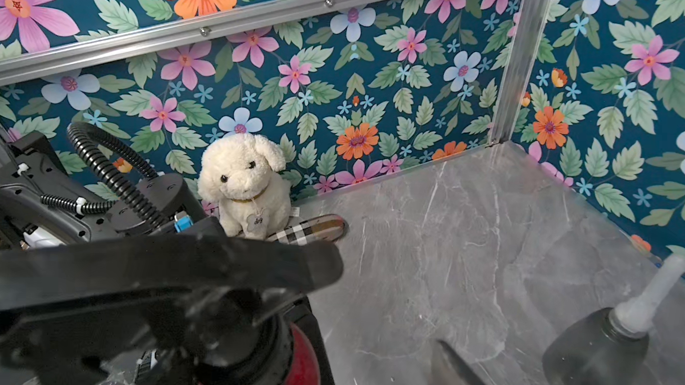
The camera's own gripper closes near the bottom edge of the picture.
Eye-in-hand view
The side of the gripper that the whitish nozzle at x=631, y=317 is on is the right.
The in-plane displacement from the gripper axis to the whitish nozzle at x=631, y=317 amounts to 13.6 inches right and 7.8 inches down.
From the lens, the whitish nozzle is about 13.8 inches away.
